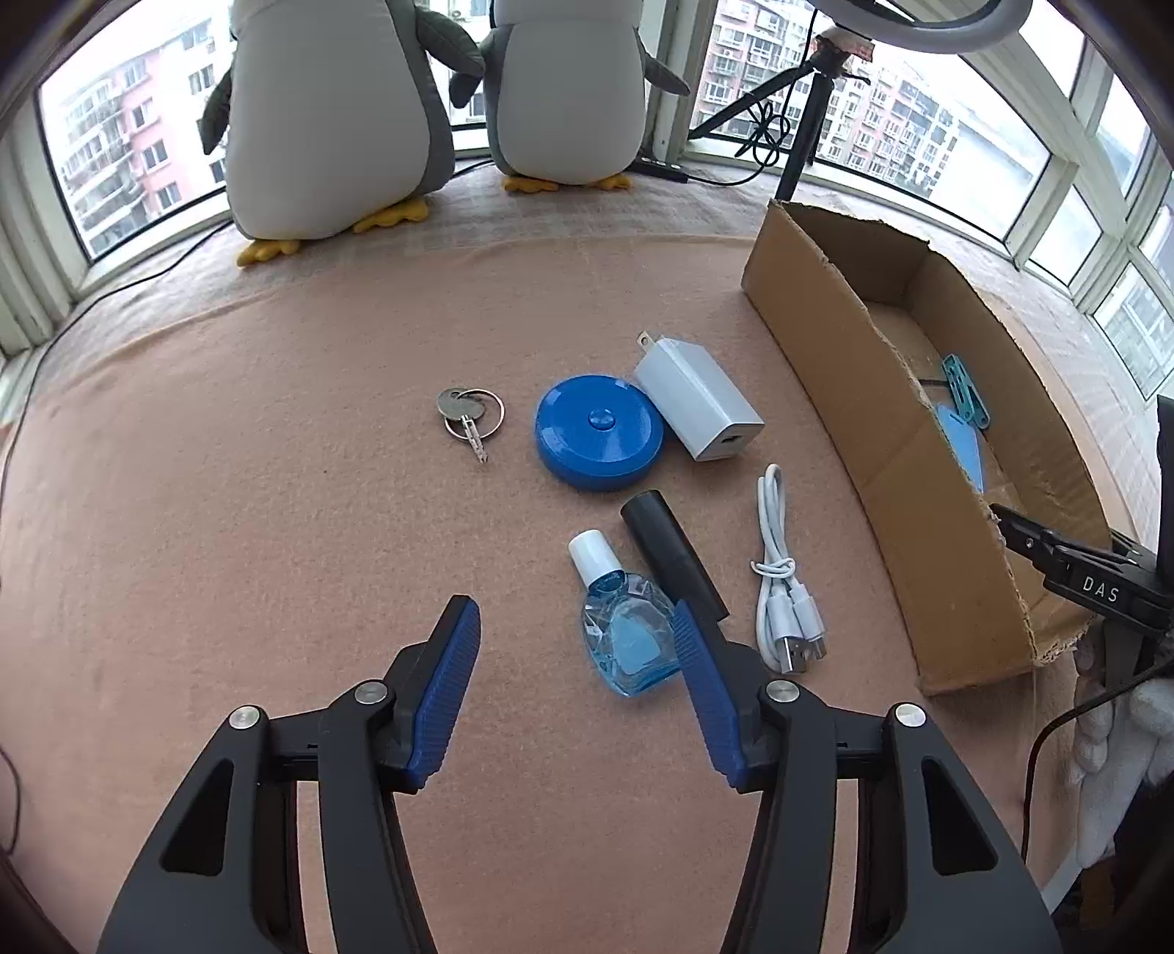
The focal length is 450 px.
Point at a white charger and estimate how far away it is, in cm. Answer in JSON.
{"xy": [695, 395], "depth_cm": 15.8}
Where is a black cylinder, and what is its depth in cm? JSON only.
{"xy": [674, 564], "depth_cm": 14.3}
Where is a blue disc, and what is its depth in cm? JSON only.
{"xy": [596, 428], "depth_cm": 16.6}
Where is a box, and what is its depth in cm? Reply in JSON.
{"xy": [858, 303], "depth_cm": 14.9}
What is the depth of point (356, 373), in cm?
18.7
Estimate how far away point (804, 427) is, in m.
0.19
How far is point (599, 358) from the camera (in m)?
0.20
